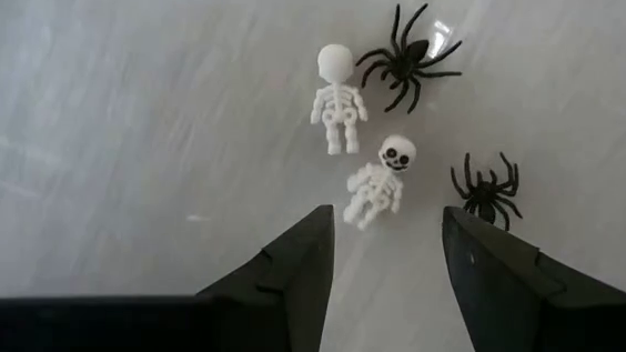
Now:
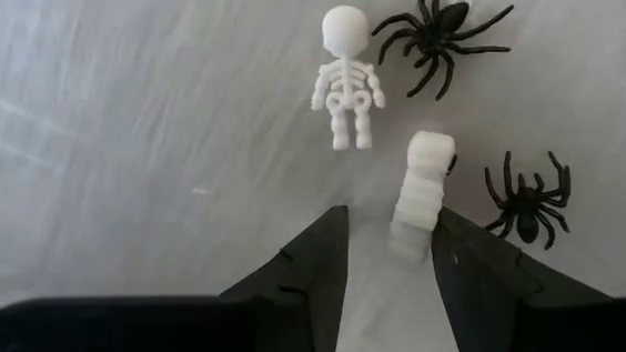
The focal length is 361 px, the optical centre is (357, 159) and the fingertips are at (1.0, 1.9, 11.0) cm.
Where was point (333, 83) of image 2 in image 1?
[327, 103]
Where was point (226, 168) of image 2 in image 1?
[241, 172]
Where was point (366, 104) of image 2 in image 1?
[353, 118]
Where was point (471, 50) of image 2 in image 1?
[432, 75]
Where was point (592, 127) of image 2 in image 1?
[531, 132]
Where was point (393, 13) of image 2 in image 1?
[372, 49]
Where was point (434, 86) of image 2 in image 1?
[406, 102]
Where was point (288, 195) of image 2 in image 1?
[291, 193]
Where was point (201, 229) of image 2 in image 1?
[218, 224]
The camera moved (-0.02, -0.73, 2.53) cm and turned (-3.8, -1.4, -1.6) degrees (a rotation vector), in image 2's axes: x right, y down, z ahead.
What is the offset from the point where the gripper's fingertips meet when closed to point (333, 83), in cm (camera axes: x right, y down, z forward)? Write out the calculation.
Match in image 1: (327, 103)
Lens distortion: small
Corrected for the turn = (327, 103) rotated by (3.8, 1.4, 1.6) degrees = (337, 78)
Shift in y = 78 - 83 = -5 px, too small to triangulate
Estimated depth ~ 9.0 cm
Right of the camera = (x - centre x) * depth / focal length = (333 - 357) * 9.0 / 361 = -0.6 cm
Down from the camera = (y - centre y) * depth / focal length = (83 - 159) * 9.0 / 361 = -1.9 cm
From the fingertips = (right, down, depth) - fingertips = (-0.6, -1.9, 9.0) - (1.0, 1.9, 11.0) = (-1.6, -3.8, -2.0) cm
Would closing now pinch that exact spot? no
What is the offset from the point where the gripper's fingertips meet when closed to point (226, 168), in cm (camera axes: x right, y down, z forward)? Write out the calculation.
Match in image 1: (241, 172)
Lens distortion: small
Corrected for the turn = (241, 172) rotated by (3.8, 1.4, 1.6) degrees = (251, 145)
Shift in x = 251 - 226 = 25 px
Pixels from centre = 251 - 357 = -106 px
Depth = (focal length * move right - pixels from centre * move ahead) / shift = (361 * (-0.02) - (-106) * 2.53) / 25 = (-7.22 - (-268.18)) / 25 = 260.96 / 25 = 10.4 cm
Right of the camera = (x - centre x) * depth / focal length = (226 - 357) * 10.4 / 361 = -3.8 cm
Down from the camera = (y - centre y) * depth / focal length = (168 - 159) * 10.4 / 361 = 0.3 cm
From the fingertips = (right, down, depth) - fingertips = (-3.8, 0.3, 10.4) - (1.0, 1.9, 11.0) = (-4.8, -1.6, -0.6) cm
Would closing now pinch that exact spot? maybe
